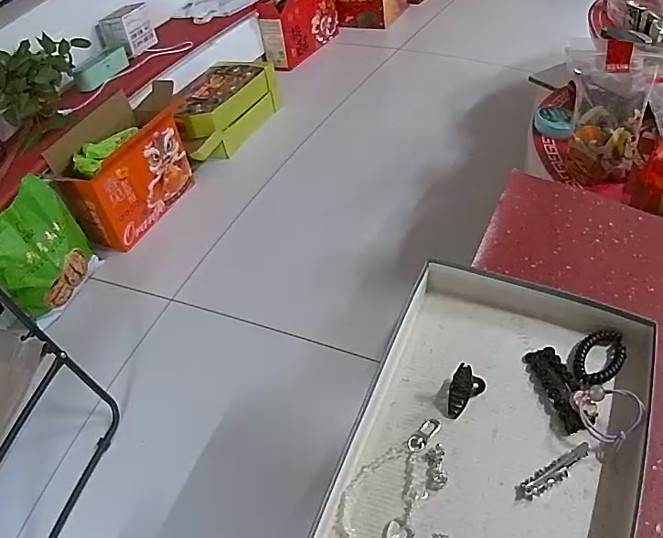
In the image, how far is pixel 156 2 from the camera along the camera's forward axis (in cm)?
191.2

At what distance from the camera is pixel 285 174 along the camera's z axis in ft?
5.40

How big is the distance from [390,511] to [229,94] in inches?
61.59

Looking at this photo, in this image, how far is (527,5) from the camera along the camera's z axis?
2631 millimetres

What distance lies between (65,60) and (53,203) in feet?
1.62

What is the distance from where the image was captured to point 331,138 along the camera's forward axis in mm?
1759

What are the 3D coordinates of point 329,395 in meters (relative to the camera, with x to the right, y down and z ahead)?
(-0.004, 0.249, 1.090)

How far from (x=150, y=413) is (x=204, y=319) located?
0.26m

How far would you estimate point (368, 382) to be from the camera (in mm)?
1103

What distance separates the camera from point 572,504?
35.3cm

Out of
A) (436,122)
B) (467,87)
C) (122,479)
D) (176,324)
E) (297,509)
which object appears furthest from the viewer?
(467,87)

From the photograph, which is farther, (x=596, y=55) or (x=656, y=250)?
(x=596, y=55)

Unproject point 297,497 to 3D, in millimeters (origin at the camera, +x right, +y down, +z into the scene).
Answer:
(-64, 403, 943)

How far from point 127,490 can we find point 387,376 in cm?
79.2

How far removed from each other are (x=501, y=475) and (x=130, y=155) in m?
1.30

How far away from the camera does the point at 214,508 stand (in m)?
0.95

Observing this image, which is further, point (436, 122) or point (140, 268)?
point (436, 122)

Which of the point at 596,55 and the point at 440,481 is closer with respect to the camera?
the point at 440,481

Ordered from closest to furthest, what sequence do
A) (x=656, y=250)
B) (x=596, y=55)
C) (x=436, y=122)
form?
(x=656, y=250) < (x=596, y=55) < (x=436, y=122)

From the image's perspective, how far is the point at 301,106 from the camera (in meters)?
1.94

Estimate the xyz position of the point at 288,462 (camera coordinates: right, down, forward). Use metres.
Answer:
(-0.082, 0.355, 0.996)

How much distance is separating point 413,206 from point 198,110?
0.72m

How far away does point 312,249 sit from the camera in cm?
140.0
